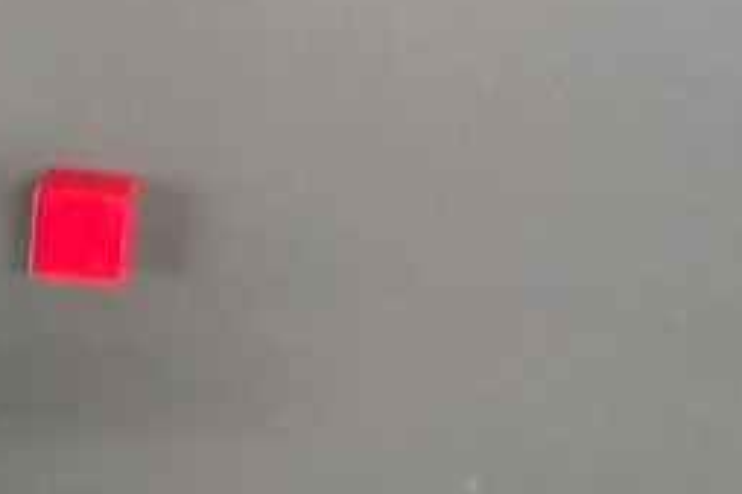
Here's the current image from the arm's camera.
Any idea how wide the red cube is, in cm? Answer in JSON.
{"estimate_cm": 3.7}
